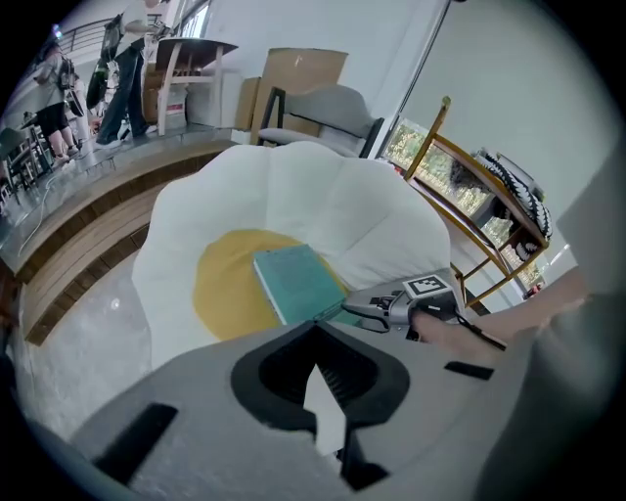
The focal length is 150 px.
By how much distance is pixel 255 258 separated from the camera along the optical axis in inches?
12.94

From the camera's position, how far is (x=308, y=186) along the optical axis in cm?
45.7

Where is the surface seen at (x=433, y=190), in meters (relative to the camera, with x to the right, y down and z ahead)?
(0.662, -0.333, 0.645)

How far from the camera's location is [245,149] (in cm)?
40.4

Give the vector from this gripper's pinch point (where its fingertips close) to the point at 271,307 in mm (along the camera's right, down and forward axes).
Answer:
(-100, 72, 195)

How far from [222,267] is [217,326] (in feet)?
0.45

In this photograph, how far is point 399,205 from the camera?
1.317ft

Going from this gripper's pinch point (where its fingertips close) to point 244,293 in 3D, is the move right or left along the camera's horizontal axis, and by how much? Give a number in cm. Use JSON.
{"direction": "left", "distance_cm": 16.4}

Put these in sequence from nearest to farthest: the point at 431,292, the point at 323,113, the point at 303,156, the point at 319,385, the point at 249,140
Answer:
the point at 431,292, the point at 319,385, the point at 303,156, the point at 323,113, the point at 249,140

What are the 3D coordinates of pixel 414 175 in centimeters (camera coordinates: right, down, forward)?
(56.2, -42.0, 67.6)

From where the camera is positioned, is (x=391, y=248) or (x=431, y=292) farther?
(x=391, y=248)

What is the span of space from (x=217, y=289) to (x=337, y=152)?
644 mm

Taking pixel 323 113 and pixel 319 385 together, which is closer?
pixel 319 385

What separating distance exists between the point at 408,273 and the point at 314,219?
0.34 metres

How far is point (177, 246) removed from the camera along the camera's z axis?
0.950ft

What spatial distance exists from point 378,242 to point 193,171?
3.792ft

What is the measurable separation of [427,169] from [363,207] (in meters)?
0.97

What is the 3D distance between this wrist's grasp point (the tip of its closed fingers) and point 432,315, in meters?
0.20

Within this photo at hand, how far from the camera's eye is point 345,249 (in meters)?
0.48

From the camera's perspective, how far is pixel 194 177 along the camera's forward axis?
342mm

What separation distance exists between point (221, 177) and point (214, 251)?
225 mm

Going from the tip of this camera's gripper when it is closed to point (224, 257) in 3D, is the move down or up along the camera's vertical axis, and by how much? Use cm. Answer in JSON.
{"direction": "up", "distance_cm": 3.5}

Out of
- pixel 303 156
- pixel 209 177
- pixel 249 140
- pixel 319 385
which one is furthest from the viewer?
pixel 249 140

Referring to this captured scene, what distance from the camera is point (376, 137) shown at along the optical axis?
53.3 cm

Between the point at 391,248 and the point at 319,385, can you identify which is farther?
the point at 391,248

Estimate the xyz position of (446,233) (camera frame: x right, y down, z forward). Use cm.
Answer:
(40.5, -5.3, 35.7)

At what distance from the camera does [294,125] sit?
2.671 feet
